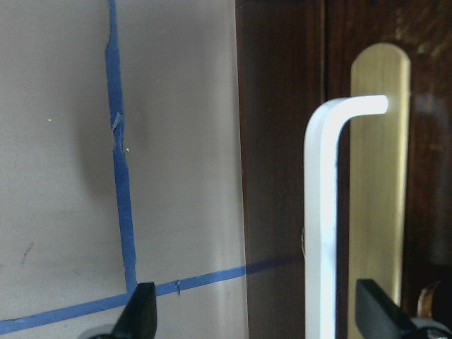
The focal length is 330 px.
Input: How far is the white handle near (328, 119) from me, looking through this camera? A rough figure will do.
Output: roughly 126 millimetres
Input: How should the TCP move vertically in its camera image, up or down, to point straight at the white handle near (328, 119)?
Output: up
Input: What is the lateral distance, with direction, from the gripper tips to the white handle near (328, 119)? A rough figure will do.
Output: 27 millimetres right
